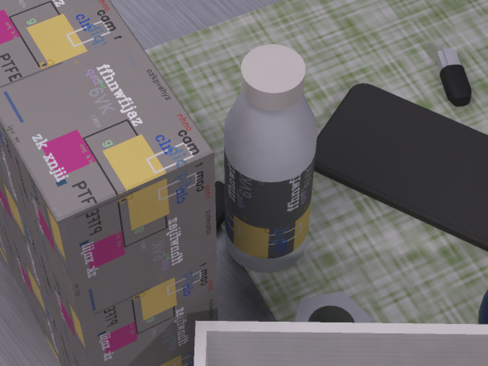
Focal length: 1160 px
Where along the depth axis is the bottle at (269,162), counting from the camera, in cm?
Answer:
About 56.0 centimeters.
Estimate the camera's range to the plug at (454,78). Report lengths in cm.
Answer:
About 70.9 centimeters.
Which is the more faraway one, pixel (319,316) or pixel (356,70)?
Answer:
Pixel (356,70).
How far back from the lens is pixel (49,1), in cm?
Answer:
About 46.1 centimeters.
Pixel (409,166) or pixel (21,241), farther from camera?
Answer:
Pixel (409,166).
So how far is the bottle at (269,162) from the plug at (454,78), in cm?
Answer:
About 19.7 centimeters.
